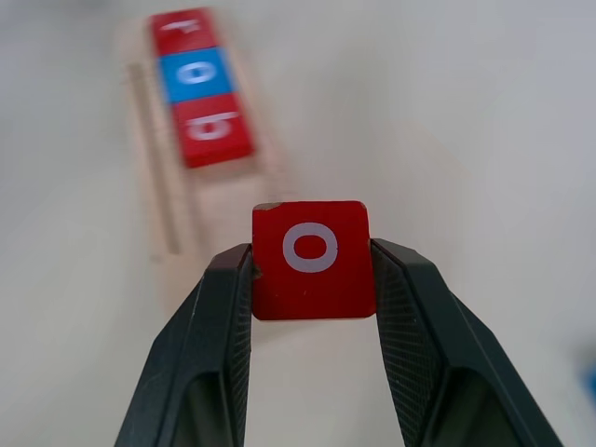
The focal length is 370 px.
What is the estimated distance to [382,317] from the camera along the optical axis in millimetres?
89

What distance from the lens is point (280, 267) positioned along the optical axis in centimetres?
9.7

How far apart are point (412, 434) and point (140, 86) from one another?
17.7 centimetres

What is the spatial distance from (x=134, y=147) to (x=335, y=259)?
11.4cm

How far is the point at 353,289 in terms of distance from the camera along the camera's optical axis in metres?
0.095

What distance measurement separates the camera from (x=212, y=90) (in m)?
0.169

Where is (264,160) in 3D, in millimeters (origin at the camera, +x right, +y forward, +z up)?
(-12, 165, 28)

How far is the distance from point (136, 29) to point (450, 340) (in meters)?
0.208

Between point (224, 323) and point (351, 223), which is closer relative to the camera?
point (224, 323)

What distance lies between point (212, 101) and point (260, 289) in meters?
0.105

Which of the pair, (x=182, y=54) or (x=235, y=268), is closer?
(x=235, y=268)

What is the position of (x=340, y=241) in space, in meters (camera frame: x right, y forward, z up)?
(0.013, 0.099, -0.005)

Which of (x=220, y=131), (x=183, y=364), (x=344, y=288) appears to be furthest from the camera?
(x=220, y=131)

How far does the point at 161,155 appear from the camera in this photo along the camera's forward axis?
0.162 metres

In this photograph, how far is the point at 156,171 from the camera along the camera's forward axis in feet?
0.522

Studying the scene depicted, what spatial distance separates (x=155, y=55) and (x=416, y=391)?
0.606 feet

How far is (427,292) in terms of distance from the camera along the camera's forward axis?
0.069 m

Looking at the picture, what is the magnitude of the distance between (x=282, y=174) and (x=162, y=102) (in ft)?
0.219

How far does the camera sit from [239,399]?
6.9 cm

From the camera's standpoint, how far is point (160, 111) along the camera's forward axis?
16.9cm

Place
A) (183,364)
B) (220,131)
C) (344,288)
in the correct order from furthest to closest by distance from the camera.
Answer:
(220,131) > (344,288) > (183,364)

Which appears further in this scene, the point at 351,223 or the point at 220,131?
the point at 220,131

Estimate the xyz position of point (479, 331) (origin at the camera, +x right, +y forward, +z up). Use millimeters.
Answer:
(32, 64, -19)
